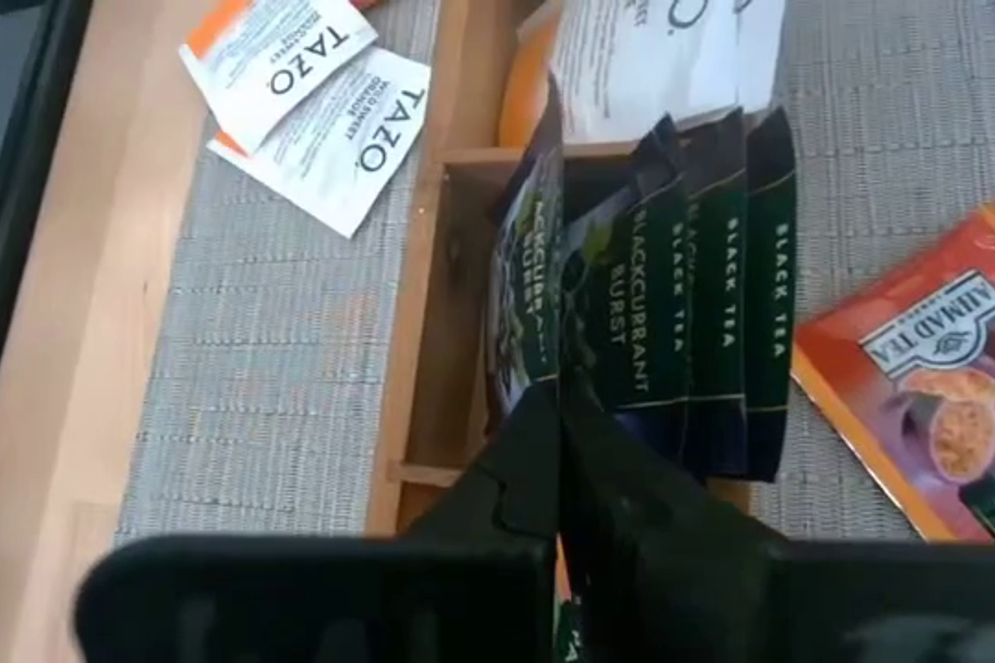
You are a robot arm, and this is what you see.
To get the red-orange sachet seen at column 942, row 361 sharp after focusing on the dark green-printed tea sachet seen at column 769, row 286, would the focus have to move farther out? Yes.
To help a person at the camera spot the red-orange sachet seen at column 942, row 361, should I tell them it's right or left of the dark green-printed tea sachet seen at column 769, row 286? Right.
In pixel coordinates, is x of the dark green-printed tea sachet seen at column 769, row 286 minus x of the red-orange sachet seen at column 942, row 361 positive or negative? Negative.
